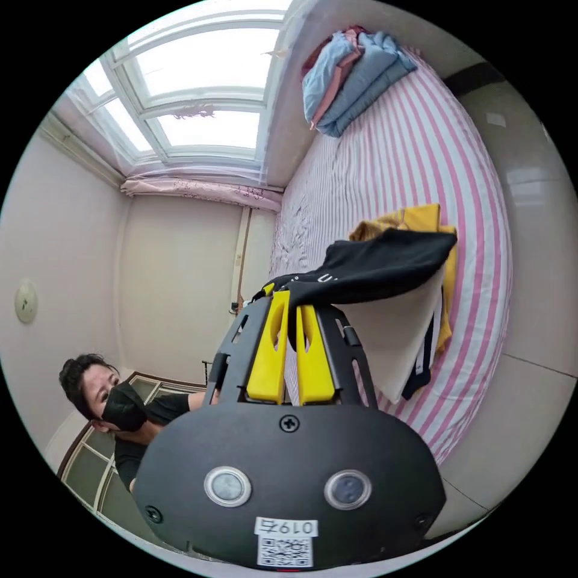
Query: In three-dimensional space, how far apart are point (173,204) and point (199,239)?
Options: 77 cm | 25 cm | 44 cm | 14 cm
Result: 77 cm
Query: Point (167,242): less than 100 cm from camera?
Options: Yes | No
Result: No
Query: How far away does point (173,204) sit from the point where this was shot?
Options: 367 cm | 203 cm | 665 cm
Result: 203 cm
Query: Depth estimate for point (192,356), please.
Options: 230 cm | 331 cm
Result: 230 cm
